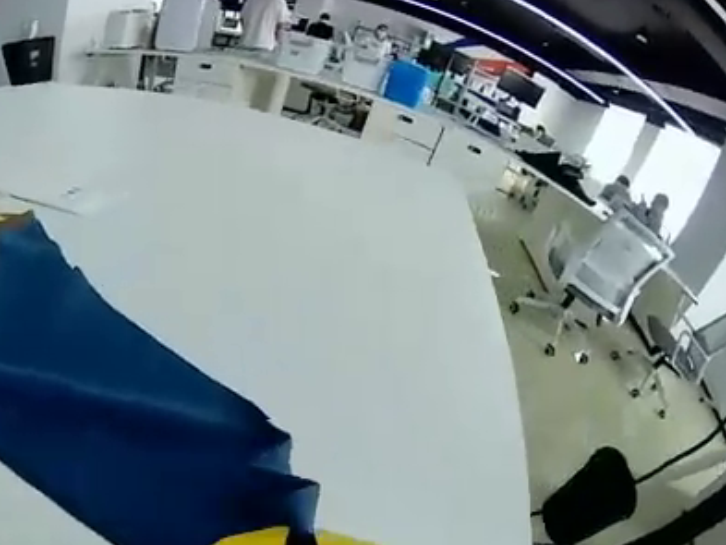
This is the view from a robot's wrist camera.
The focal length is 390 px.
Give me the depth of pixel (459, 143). Close to 2.011 meters.
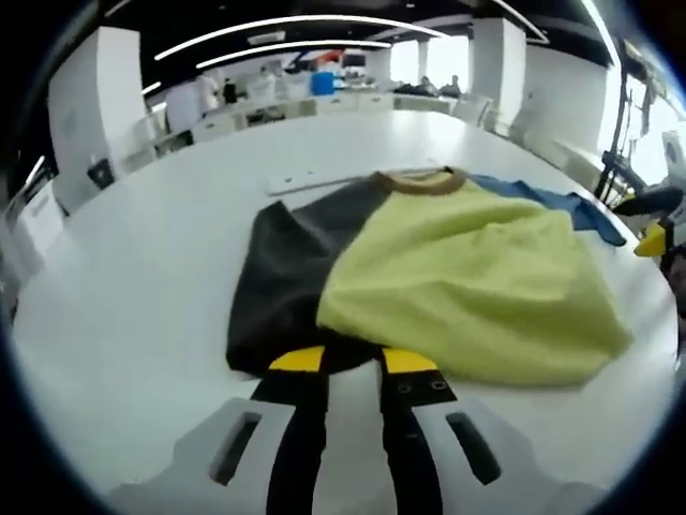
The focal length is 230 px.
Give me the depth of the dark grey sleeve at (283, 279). Close to 0.136 meters.
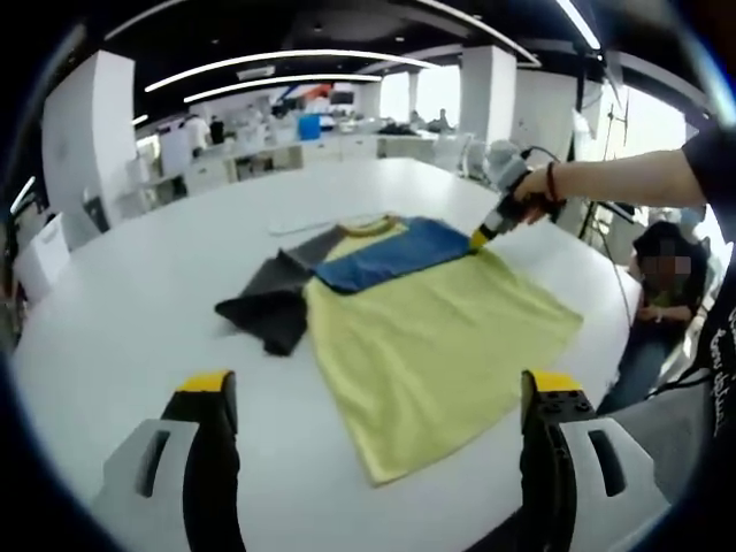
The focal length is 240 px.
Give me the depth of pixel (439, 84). Close to 4.352 meters.
